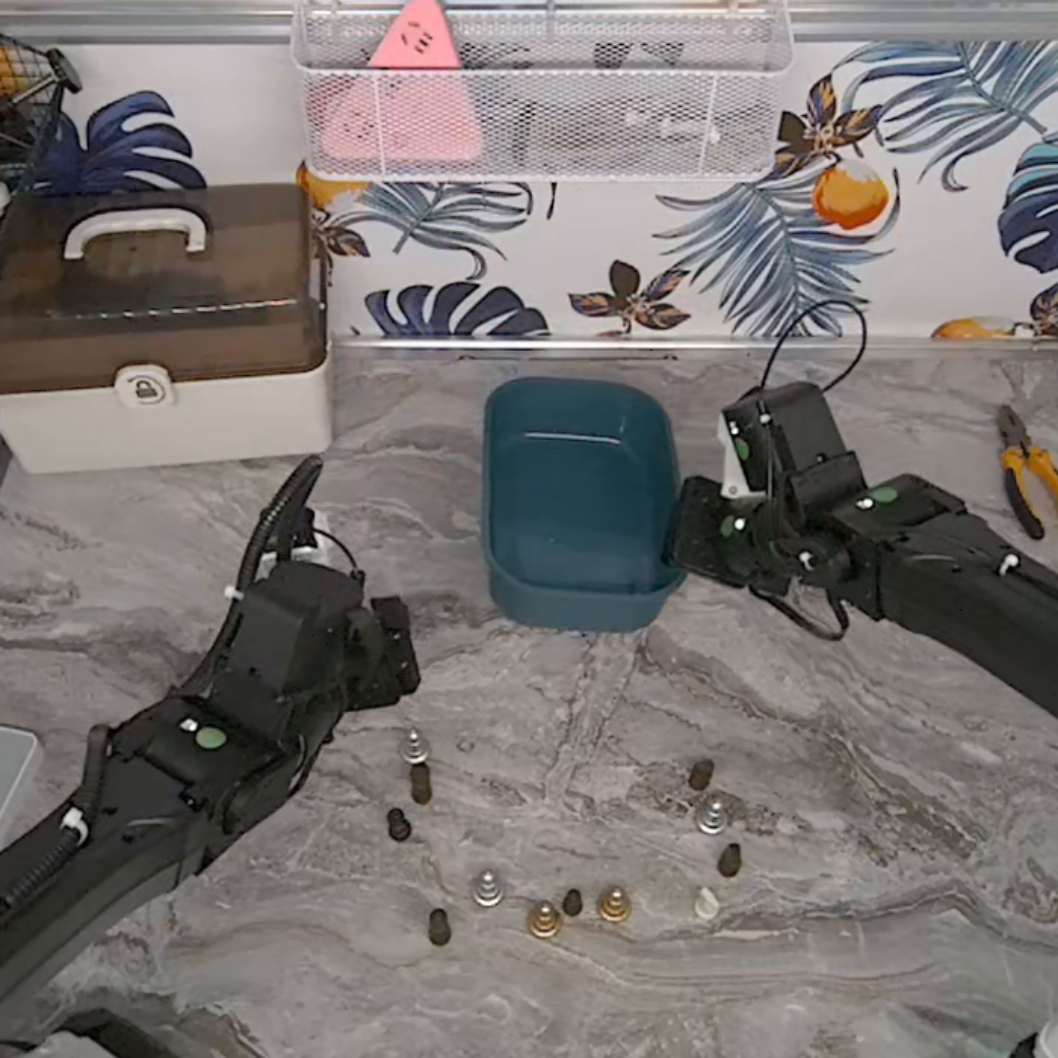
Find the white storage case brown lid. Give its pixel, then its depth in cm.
(156, 327), 103.2 cm
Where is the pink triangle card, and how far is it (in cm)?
(425, 124), 90.0 cm
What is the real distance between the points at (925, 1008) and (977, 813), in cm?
16.5
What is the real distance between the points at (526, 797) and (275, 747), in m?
0.337
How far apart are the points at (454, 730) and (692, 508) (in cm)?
29.9
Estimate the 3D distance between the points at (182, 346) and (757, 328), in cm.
63.5
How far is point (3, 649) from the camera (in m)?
1.011
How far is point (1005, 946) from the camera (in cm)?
84.9
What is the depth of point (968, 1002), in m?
0.821
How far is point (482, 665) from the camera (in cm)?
99.8
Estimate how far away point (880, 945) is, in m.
0.849
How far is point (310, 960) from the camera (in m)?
0.843
